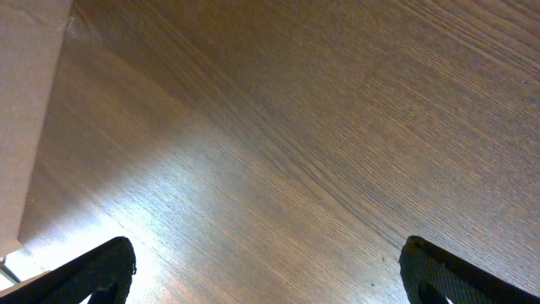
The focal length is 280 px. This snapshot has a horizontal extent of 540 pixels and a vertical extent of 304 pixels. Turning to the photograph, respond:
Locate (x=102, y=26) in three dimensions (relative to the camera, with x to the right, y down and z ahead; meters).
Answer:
(-0.188, -0.141, 0.303)

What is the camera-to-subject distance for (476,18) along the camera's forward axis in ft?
0.638

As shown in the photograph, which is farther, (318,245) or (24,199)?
(24,199)

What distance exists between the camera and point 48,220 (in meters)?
0.419

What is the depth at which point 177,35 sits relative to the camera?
10.81 inches

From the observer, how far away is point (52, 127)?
368 millimetres

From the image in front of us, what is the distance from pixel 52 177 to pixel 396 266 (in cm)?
45.9

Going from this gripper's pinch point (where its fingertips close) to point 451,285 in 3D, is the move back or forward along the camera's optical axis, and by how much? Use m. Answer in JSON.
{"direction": "back", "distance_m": 0.025}

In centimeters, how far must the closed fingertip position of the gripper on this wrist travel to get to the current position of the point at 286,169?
17.4

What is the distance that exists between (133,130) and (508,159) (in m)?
0.363

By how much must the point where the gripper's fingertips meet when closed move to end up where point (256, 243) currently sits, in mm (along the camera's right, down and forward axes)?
(-15, 65, 204)

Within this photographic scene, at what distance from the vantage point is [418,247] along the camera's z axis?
0.280 feet

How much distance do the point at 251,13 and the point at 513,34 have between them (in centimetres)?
20.1

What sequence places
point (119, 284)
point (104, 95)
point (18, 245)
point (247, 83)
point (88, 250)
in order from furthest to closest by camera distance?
point (18, 245) > point (88, 250) > point (104, 95) > point (247, 83) > point (119, 284)

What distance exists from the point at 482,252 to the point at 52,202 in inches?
20.99

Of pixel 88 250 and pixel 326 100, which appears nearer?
pixel 326 100

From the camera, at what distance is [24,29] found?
0.298 metres

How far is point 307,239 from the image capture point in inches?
10.93

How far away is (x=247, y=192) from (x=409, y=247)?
0.689 feet

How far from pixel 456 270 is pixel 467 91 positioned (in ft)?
0.614

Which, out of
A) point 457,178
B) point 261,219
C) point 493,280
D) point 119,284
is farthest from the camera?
point 261,219

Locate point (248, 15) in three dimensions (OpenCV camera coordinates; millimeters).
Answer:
(-20, -124, 247)

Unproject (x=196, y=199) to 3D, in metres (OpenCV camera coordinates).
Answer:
(-0.086, 0.053, 0.313)

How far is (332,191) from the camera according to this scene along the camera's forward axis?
0.258m

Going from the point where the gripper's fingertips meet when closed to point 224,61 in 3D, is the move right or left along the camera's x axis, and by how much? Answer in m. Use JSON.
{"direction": "left", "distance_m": 0.045}

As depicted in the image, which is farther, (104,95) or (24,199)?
(24,199)

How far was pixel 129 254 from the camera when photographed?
0.306 ft
